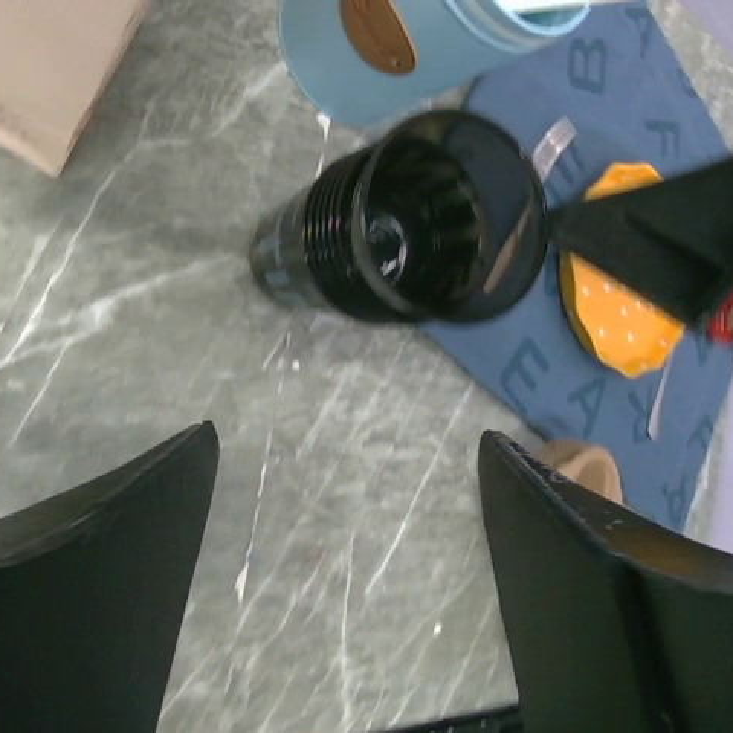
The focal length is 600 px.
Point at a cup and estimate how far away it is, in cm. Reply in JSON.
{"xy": [423, 228], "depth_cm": 31.7}
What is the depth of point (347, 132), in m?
0.40
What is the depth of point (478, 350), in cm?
47.1
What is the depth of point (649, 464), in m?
0.62
